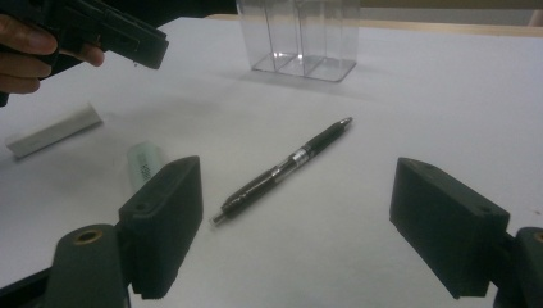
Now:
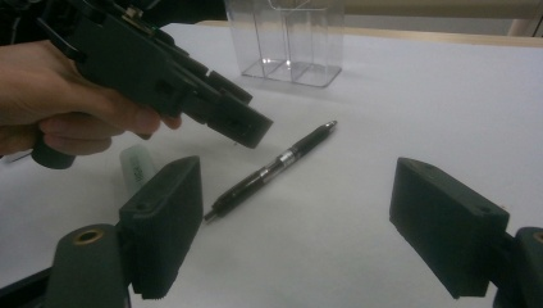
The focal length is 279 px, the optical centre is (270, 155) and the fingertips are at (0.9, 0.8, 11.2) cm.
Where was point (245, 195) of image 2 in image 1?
[256, 196]
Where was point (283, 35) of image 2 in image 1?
[295, 28]
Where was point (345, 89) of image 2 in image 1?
[360, 84]
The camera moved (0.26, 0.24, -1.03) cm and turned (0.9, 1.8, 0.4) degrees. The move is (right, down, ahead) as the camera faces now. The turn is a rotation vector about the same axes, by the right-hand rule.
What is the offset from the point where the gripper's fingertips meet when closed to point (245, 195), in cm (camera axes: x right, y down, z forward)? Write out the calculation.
In image 1: (256, 196)
Lens distortion: small
Without the rotation = (256, 196) rotated by (-0.9, -1.8, -0.4) degrees = (247, 201)
Disparity in y = 201 − 195 = 6 px, too small to triangulate
Depth by eye ≈ 21.0 cm
Right of the camera = (x − centre x) × depth / focal length = (245 − 270) × 21.0 / 279 = -1.9 cm
Down from the camera = (y − centre y) × depth / focal length = (195 − 155) × 21.0 / 279 = 3.0 cm
From the fingertips = (right, down, depth) − fingertips = (-1.9, 3.0, 21.0) − (0.9, 0.8, 11.2) = (-2.8, 2.2, 9.8) cm
Is that point where the fingertips would close? no
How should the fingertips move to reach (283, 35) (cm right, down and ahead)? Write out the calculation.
In image 1: (295, 28)
Lens distortion: small
Without the rotation = (295, 28) rotated by (-0.9, -1.8, -0.4) degrees = (285, 33)
Disparity in x = 285 − 283 = 2 px, too small to triangulate
Depth by eye ≈ 30.8 cm
Right of the camera = (x − centre x) × depth / focal length = (283 − 270) × 30.8 / 279 = 1.4 cm
Down from the camera = (y − centre y) × depth / focal length = (35 − 155) × 30.8 / 279 = -13.2 cm
From the fingertips = (right, down, depth) − fingertips = (1.4, -13.2, 30.8) − (0.9, 0.8, 11.2) = (0.5, -14.0, 19.6) cm
Is that point where the fingertips would close? no
